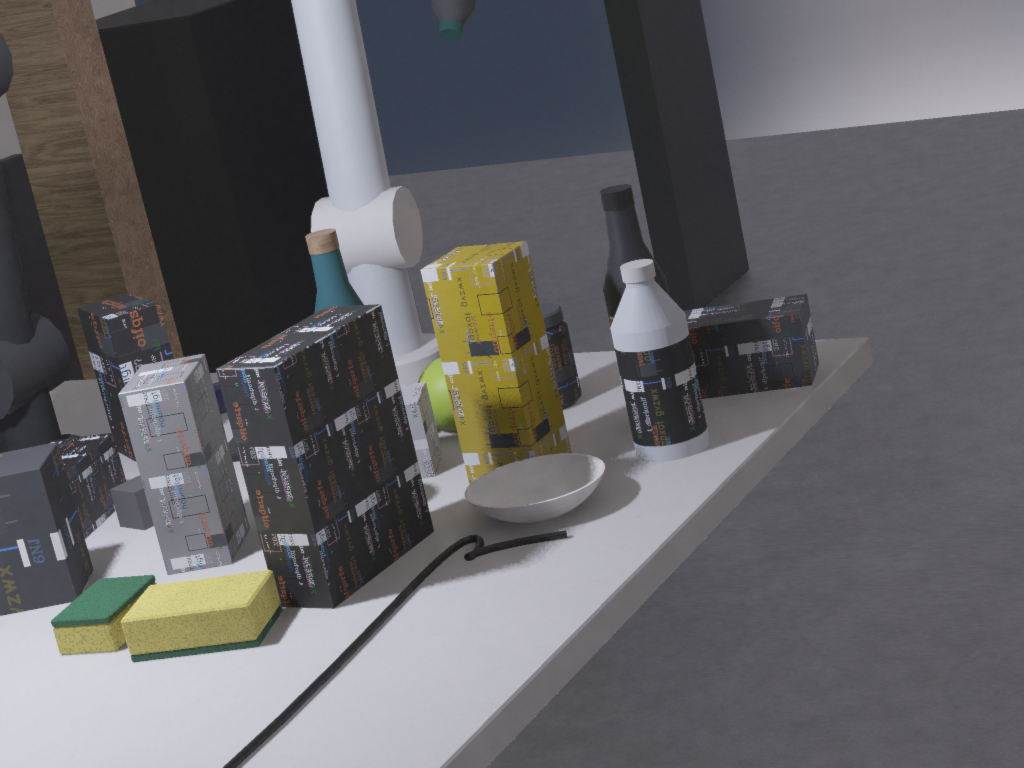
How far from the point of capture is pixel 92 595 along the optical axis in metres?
1.840

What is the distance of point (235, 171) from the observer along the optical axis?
4.516 meters

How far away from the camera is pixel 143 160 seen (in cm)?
458.0

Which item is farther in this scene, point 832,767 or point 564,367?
point 832,767

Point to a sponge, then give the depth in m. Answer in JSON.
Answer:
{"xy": [202, 616], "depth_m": 1.736}

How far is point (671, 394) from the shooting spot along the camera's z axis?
194.1 cm

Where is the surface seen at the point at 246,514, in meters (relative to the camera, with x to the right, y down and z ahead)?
(-0.253, 0.124, 2.065)

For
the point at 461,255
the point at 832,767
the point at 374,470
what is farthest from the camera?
the point at 832,767

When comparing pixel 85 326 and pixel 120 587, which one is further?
pixel 85 326

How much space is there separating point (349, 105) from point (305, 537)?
2.229 feet

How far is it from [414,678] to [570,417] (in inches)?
22.73

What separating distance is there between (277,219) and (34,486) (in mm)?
2775

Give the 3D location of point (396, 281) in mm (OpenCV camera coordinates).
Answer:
(-125, -111, 2349)

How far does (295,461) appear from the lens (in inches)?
68.75

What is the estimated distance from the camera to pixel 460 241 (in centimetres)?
618.4

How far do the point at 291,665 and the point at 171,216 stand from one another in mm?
3018

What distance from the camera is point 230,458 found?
1.996 meters

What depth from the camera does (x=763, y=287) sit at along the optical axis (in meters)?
5.032
